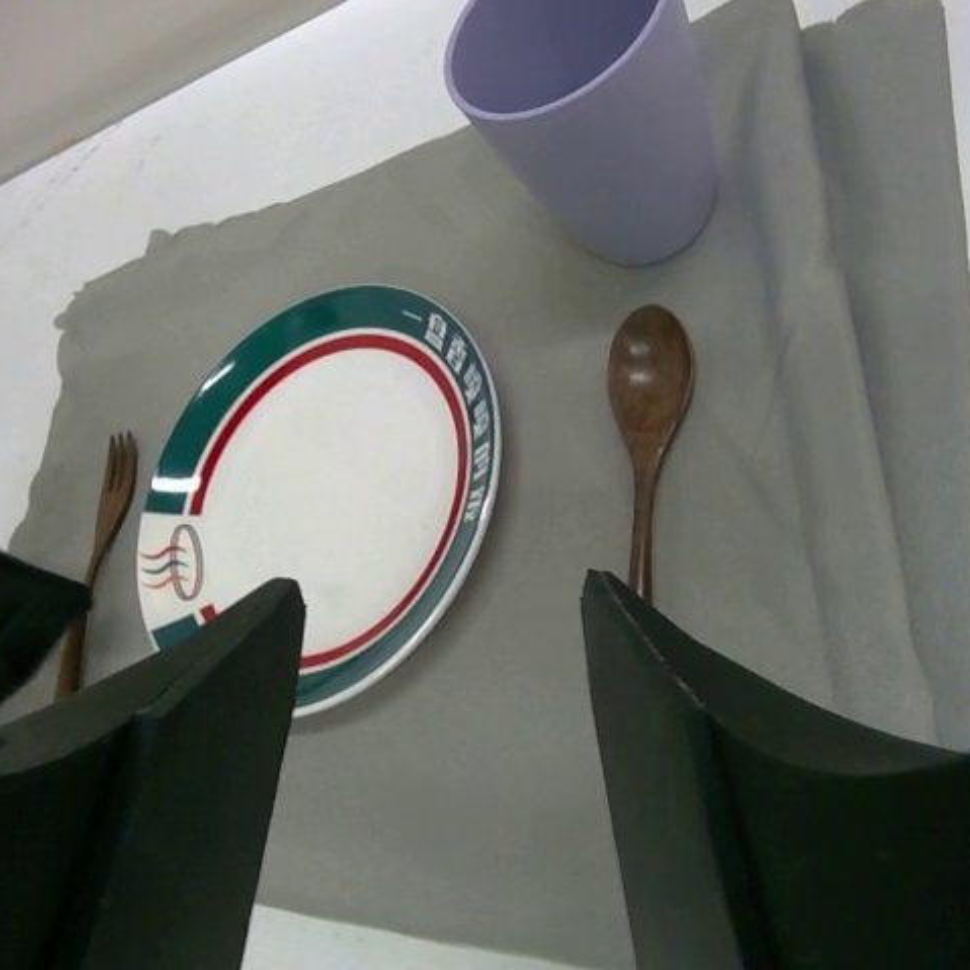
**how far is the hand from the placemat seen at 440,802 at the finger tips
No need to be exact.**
That's about 17 cm.

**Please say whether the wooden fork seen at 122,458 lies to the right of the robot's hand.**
No

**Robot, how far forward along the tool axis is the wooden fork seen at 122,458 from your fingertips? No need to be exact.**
23 cm in the pointing direction.

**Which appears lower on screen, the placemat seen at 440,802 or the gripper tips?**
In the picture, the placemat seen at 440,802 appears lower than the gripper tips.

